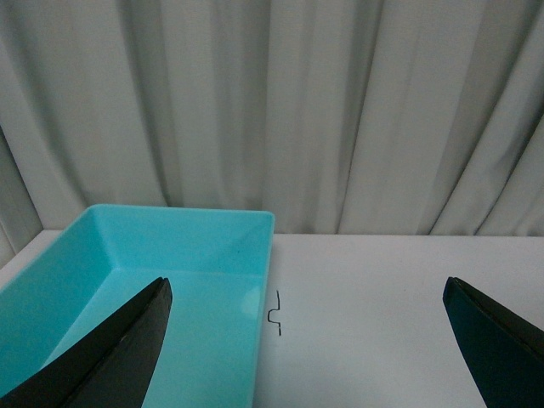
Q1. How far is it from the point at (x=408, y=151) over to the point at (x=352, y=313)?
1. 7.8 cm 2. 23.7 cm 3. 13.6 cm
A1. 2

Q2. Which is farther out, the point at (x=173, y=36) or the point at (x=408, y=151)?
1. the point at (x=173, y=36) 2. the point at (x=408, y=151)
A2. 2

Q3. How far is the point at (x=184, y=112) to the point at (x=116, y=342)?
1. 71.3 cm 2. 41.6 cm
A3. 2

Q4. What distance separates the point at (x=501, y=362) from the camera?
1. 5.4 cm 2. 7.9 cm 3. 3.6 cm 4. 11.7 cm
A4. 2

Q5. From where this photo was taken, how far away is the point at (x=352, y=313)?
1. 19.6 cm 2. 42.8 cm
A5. 2

